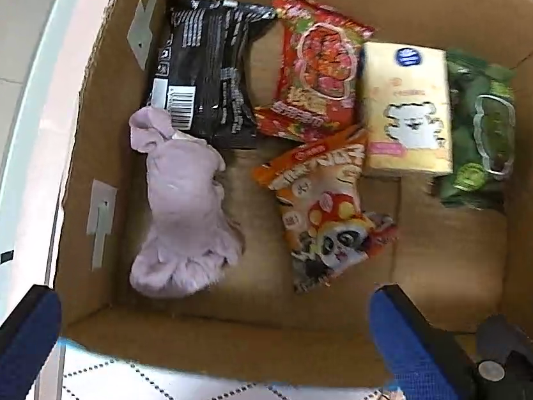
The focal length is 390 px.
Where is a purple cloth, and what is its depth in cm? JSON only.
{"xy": [182, 214], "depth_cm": 22.1}
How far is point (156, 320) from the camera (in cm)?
22.9
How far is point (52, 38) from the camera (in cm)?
29.7
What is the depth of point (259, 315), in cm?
25.5
